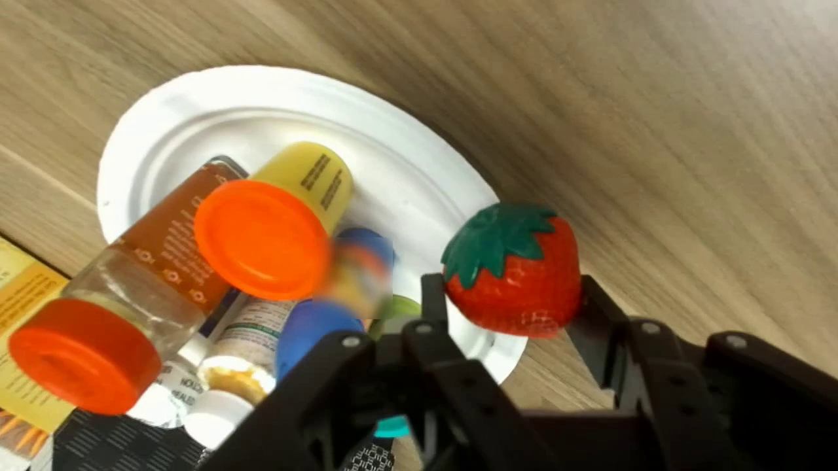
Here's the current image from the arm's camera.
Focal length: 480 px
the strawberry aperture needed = 45mm
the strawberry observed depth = 153mm
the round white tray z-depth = 194mm
